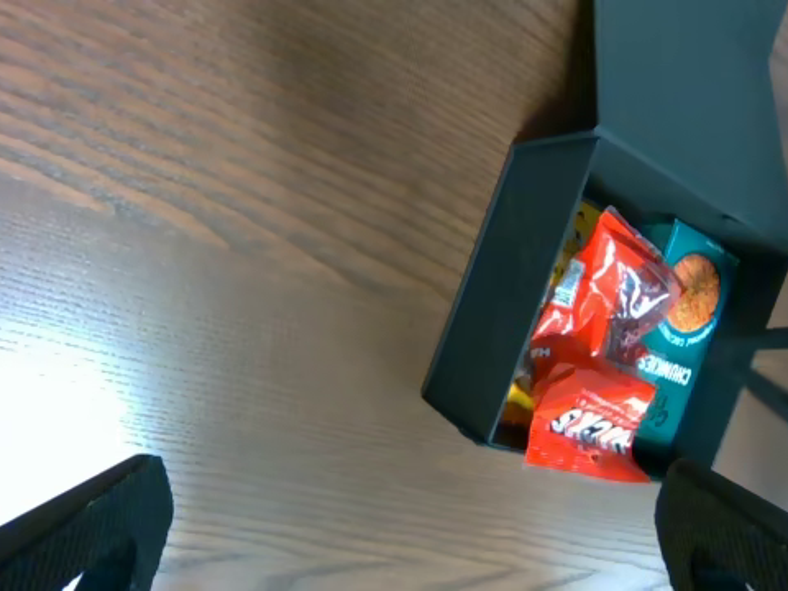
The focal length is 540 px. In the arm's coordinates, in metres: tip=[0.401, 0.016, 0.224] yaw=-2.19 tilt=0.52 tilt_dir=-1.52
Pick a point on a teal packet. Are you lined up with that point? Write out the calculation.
Teal packet: at (677, 342)
Spot straight below the gripper: (242, 298)
Gap right in the picture: about 0.293 m
Gap up in the picture: about -0.038 m
Picture right, in the arm's axes = (cos(yaw), sin(yaw)) = (cos(-2.19), sin(-2.19)) = (-0.580, -0.814)
Picture up, in the arm's axes = (-sin(yaw), cos(yaw)) = (0.814, -0.580)
Move = gap right * picture right + gap up * picture up = 0.293 * (-0.580, -0.814) + (-0.038) * (0.814, -0.580) = (-0.201, -0.216) m
Goal = tip + move = (0.401, 0.016) + (-0.201, -0.216) = (0.200, -0.200) m
Length of the move = sqrt((-0.201)^2 + (-0.216)^2) = 0.295 m
Lined up (within 0.02 m)? 0.295 >= 0.02, so no
